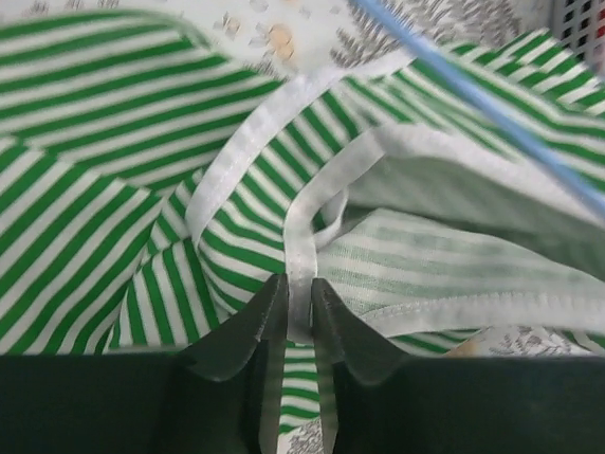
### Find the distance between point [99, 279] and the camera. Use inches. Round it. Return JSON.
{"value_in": 7}

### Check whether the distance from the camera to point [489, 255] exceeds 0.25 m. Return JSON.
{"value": false}

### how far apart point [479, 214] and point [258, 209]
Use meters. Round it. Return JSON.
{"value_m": 0.08}

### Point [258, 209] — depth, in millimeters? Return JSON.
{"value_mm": 155}

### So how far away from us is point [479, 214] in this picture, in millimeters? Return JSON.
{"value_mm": 154}

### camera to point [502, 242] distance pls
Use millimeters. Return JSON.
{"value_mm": 153}

